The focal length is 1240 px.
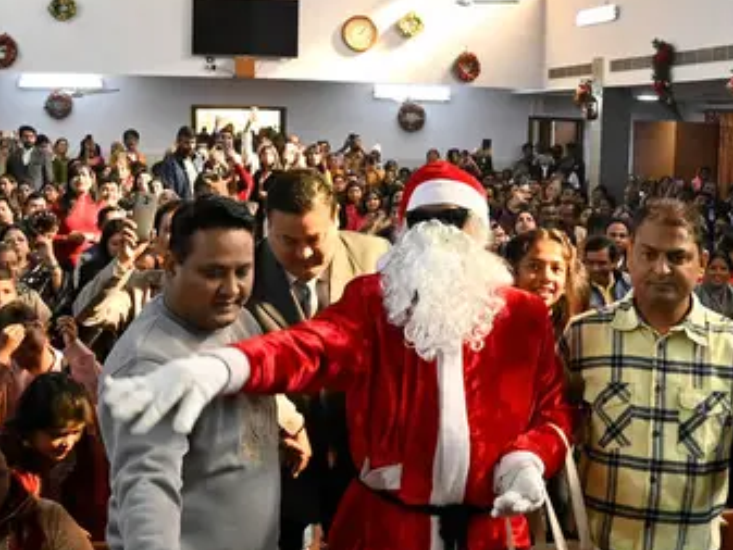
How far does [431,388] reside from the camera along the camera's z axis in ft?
8.07

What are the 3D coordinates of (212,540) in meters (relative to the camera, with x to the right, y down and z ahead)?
(-0.28, 0.49, 2.28)

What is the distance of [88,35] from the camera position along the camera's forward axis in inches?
703

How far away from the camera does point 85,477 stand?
11.6ft

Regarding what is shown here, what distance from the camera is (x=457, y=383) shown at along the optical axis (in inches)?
96.1

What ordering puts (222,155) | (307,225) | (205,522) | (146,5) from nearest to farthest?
1. (205,522)
2. (307,225)
3. (222,155)
4. (146,5)

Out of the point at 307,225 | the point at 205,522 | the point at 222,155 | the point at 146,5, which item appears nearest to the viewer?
the point at 205,522

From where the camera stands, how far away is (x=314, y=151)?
1635cm

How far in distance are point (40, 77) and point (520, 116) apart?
8.13m

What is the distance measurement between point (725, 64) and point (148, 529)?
462 inches

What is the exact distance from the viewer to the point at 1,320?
4641 millimetres

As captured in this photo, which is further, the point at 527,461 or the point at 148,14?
the point at 148,14

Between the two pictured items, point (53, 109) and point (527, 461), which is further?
point (53, 109)

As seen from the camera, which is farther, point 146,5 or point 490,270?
point 146,5

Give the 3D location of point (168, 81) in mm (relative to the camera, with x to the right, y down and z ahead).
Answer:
(-3263, -3193, 20368)

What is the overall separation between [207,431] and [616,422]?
0.96 meters

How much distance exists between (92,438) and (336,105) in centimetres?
1769

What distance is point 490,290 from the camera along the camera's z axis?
2.53m

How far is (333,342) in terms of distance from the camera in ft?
7.93

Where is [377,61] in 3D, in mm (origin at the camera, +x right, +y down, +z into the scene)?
(158, -3173, 18565)

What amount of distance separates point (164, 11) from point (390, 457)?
1633 cm

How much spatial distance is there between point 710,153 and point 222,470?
55.9 ft

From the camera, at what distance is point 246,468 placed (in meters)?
2.32
